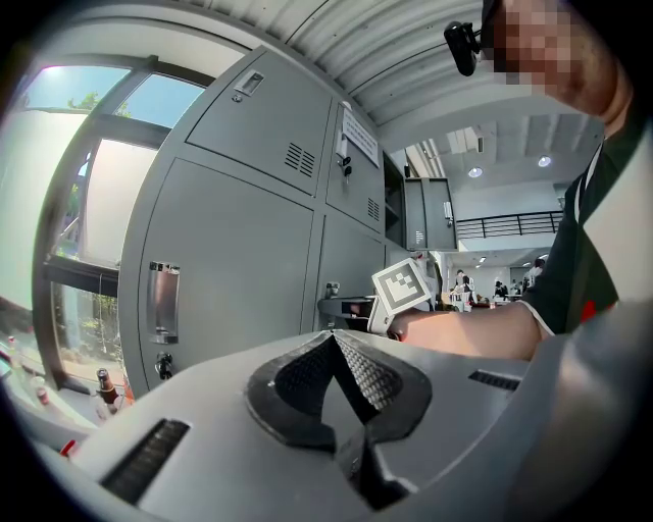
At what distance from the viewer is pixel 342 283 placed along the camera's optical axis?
371 mm

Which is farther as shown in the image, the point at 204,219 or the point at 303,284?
the point at 303,284

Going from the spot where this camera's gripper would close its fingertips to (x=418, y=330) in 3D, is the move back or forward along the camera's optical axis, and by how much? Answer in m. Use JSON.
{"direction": "forward", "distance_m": 0.083}

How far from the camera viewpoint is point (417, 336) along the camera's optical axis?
0.192 meters

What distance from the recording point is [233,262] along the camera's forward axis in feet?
0.688

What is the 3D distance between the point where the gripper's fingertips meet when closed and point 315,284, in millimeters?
209

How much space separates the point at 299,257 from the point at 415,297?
209 mm

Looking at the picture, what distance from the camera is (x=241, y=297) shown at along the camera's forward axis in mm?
215

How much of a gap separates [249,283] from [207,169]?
19.0cm

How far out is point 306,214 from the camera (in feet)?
1.005

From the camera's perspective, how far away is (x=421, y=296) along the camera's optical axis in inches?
7.40

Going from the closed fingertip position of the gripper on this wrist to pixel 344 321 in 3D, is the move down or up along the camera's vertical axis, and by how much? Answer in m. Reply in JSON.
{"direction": "down", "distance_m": 0.098}

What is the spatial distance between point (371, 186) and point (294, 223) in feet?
1.161

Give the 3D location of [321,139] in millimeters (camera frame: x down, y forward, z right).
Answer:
(-312, 344, -17)

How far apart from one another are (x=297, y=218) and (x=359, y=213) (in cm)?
21.6

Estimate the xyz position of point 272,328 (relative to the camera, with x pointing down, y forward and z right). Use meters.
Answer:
(0.122, 0.246, -0.097)

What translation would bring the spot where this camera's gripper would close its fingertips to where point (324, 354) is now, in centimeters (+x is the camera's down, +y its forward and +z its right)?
(0.7, -2.2, -1.0)

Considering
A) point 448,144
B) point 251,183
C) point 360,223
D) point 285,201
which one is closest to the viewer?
point 251,183

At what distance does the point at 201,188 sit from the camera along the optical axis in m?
0.176

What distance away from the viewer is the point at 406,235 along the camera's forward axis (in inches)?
29.09

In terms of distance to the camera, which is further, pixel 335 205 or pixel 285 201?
pixel 335 205

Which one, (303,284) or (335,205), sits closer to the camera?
(303,284)

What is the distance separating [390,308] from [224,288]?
0.781 ft

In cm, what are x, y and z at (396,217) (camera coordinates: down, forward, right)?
(-22.5, 79.6, 37.3)

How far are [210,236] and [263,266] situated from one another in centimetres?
9.4

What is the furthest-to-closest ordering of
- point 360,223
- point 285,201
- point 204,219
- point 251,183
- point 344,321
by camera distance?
point 360,223
point 344,321
point 285,201
point 251,183
point 204,219

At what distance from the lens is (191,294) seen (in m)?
0.166
